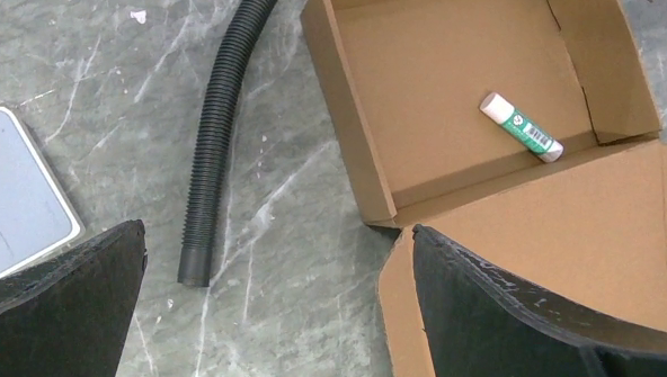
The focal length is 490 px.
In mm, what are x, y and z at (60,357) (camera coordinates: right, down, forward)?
(-55, 34, 94)

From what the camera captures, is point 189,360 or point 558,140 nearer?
point 189,360

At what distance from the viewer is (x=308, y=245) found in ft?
1.26

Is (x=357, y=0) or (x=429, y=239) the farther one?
(x=357, y=0)

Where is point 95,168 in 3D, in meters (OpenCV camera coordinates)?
(-0.174, -0.015, 0.342)

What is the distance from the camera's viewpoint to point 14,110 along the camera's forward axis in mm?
330

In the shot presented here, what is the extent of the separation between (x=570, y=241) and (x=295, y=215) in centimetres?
22.2

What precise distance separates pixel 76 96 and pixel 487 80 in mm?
348

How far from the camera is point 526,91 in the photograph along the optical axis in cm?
46.3

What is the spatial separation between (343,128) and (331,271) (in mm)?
113

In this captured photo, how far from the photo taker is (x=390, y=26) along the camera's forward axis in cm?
42.6

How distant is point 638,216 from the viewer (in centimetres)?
43.0

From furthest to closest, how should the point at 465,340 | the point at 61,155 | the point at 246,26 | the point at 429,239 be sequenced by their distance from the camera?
the point at 246,26, the point at 61,155, the point at 429,239, the point at 465,340

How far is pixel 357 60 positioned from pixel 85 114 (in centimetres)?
22.2

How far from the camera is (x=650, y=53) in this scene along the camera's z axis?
20.45 inches

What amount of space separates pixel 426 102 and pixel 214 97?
18.4cm

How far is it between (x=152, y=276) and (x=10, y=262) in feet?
0.30

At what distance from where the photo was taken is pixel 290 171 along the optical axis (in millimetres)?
387

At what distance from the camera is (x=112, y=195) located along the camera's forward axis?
344mm

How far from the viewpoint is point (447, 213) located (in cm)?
35.8

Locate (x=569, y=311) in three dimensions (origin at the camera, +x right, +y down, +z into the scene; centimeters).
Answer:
(4.1, 2.1, 8.8)

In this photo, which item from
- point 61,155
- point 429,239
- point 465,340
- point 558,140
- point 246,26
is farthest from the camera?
point 558,140

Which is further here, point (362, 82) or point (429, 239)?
point (362, 82)
